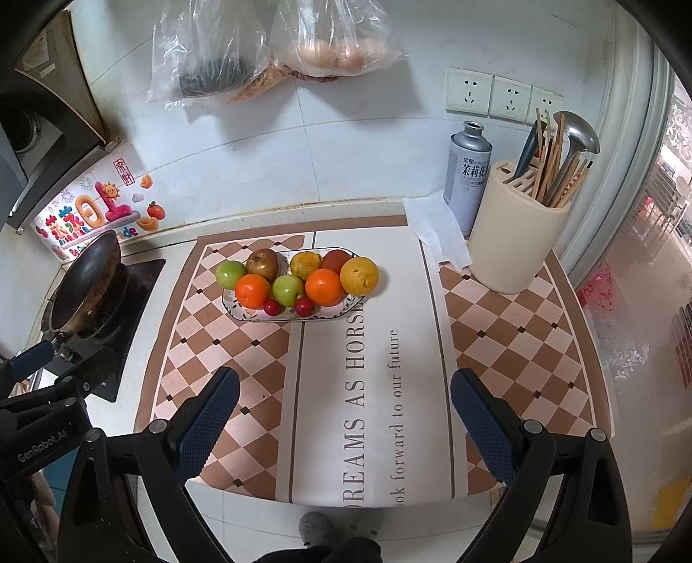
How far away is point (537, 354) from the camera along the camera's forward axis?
14.38 inches

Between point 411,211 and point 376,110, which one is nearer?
point 376,110

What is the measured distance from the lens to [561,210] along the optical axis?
27.9cm

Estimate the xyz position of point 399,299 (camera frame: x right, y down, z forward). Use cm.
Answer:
(9.7, 1.1, 46.3)

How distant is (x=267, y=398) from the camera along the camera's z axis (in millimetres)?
385

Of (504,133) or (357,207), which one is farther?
(357,207)

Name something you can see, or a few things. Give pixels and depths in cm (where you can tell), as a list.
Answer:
- cream utensil holder [515, 233]: 33.9 cm
- oval patterned plate [235, 312]: 45.7 cm
- white cloth [437, 228]: 50.6 cm
- black wok [84, 281]
- spray can [466, 173]: 40.8 cm
- brown pear [263, 261]: 46.7 cm

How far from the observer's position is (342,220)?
604 millimetres

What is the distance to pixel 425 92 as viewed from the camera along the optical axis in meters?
0.359

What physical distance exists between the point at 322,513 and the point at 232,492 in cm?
80.9

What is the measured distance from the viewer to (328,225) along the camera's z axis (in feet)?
1.956

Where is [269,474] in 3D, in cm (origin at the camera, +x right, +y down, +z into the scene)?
(-10.8, 26.2, 31.3)

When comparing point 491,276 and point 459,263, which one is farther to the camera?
point 459,263

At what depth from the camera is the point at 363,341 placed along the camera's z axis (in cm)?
42.7

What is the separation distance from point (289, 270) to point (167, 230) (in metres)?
0.425

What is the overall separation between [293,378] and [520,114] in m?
0.647

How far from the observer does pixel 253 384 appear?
15.73 inches

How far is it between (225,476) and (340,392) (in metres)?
0.232
